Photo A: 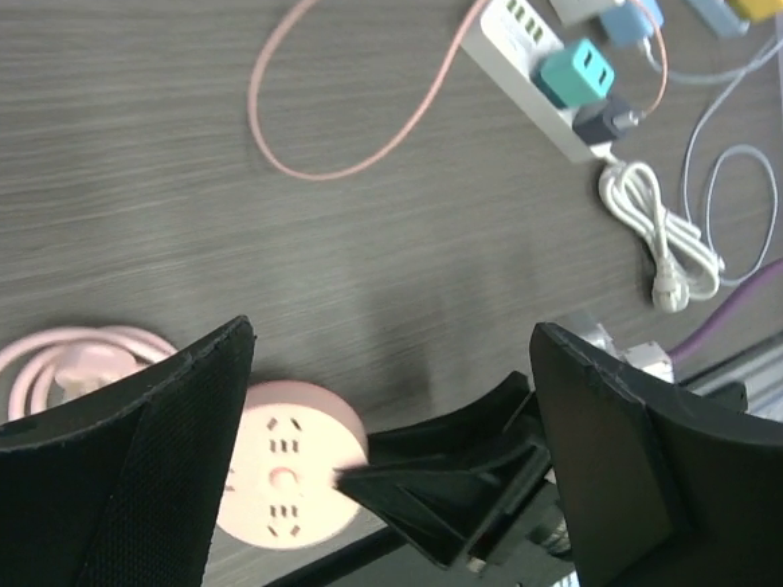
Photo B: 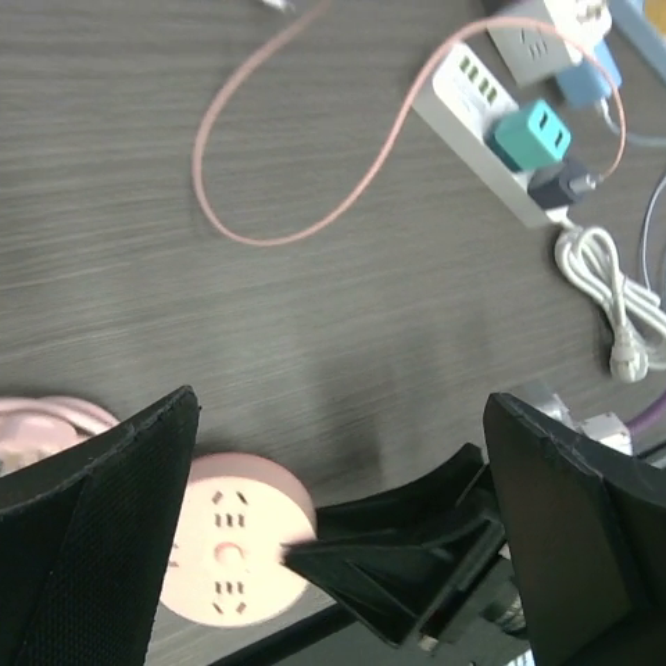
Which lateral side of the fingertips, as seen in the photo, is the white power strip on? right
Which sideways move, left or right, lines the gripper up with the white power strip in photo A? right
